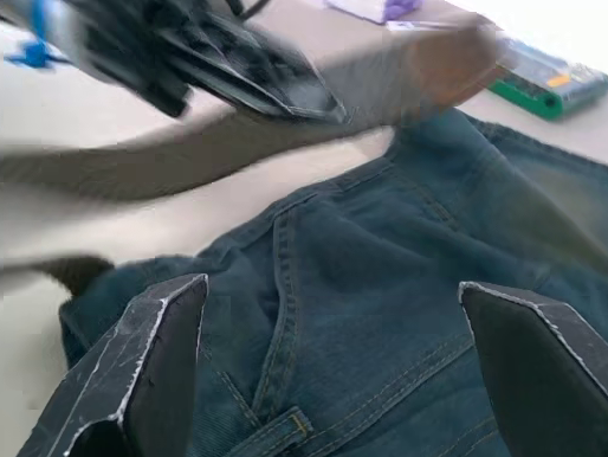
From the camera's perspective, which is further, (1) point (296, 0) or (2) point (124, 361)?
(1) point (296, 0)

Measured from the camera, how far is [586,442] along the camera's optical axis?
63 mm

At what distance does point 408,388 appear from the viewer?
22.0 centimetres

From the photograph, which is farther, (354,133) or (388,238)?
(388,238)

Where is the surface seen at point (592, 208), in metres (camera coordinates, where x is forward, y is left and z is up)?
(0.343, -0.215, 0.014)

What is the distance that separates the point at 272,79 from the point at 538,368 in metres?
0.148

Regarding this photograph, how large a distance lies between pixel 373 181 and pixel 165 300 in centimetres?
27.9

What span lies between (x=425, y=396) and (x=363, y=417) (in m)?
0.034

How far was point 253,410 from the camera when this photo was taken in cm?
19.7

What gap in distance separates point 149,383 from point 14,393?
189mm

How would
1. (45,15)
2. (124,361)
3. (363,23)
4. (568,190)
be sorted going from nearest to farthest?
(124,361)
(45,15)
(568,190)
(363,23)

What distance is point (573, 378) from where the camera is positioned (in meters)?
0.065

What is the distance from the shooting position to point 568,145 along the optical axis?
427 millimetres

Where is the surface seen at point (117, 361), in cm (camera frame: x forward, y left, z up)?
(6.5, 2.6, -1.9)

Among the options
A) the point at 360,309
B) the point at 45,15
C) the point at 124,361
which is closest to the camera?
the point at 124,361

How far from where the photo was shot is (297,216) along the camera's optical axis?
302 millimetres

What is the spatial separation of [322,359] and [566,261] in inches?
7.11

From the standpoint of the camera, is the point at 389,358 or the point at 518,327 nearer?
the point at 518,327

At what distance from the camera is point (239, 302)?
238mm

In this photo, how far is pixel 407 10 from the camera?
2.077 feet

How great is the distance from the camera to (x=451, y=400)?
0.715 ft

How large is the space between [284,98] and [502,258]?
18.3cm

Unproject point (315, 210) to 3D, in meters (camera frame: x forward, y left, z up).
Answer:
(0.310, -0.007, 0.012)
